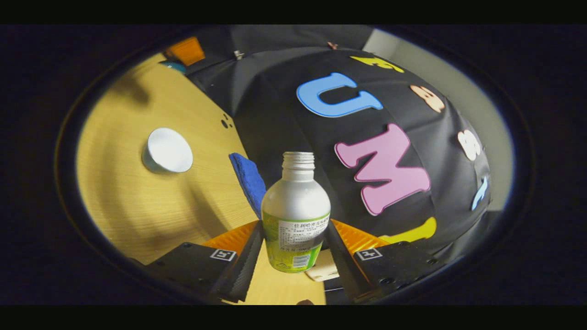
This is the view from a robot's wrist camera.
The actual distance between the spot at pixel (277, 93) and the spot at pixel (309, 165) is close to 58.5 centimetres.
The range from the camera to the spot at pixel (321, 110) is 49.2 centimetres.
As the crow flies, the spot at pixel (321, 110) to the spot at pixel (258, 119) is 27.9 centimetres.
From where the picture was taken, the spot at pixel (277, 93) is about 51.8 centimetres away.
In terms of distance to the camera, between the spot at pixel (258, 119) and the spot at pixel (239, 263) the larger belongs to the spot at pixel (258, 119).
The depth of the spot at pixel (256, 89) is 48.9 centimetres.
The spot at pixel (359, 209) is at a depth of 46.3 centimetres.
